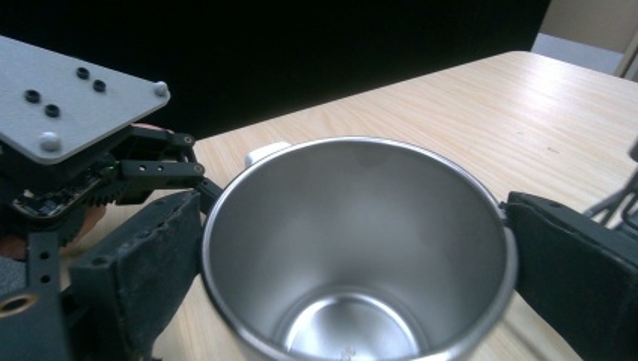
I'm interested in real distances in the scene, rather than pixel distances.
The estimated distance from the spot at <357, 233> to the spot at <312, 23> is 81.9 centimeters.
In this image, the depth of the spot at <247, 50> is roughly 77.0 centimeters.
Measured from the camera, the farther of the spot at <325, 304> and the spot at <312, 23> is the spot at <312, 23>.
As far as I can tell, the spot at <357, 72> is 98.2 centimeters from the camera.
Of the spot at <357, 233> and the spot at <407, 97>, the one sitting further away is the spot at <407, 97>.
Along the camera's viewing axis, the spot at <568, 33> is 140.2 centimeters out.
